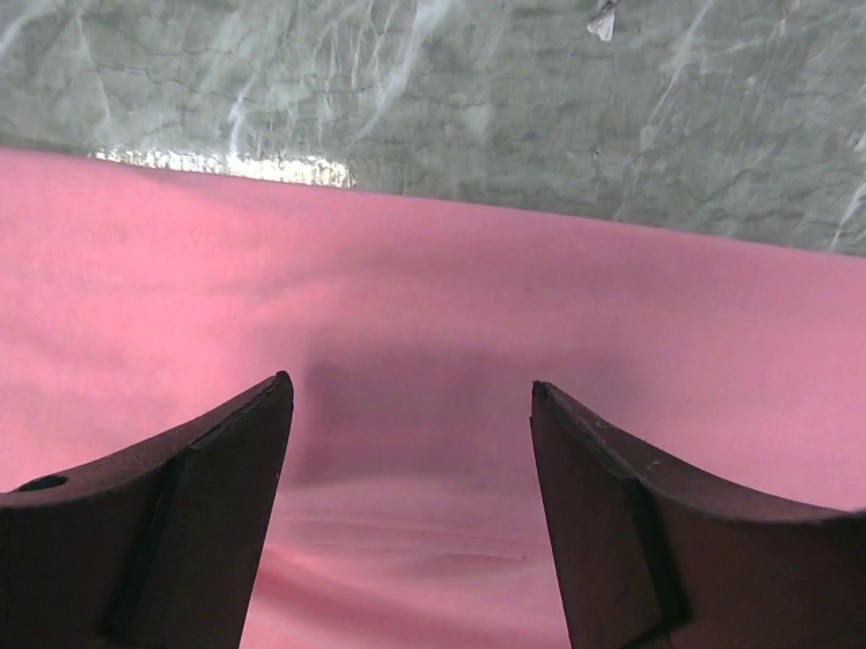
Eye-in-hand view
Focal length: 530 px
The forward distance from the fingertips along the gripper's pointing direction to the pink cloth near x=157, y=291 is 3 cm.
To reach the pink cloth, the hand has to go left.
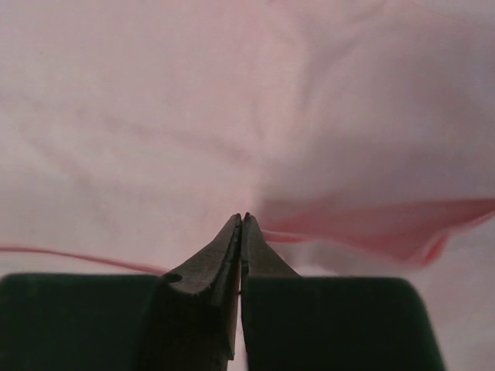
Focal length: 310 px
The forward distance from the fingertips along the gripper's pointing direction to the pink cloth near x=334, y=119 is 4 cm.
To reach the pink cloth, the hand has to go right.
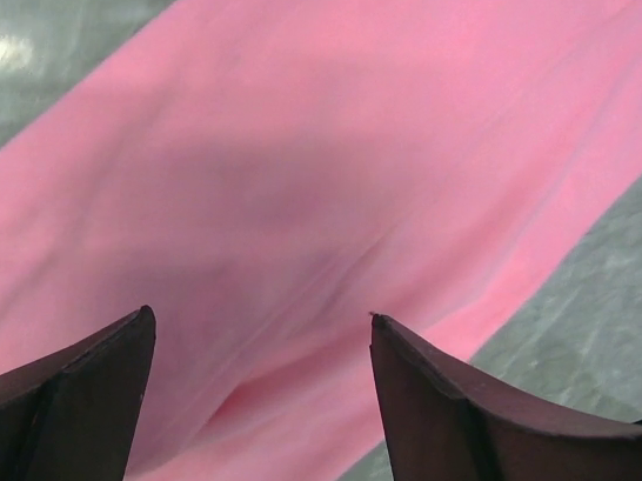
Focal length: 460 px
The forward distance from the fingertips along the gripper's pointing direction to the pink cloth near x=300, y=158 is 7 cm.
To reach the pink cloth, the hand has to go right.
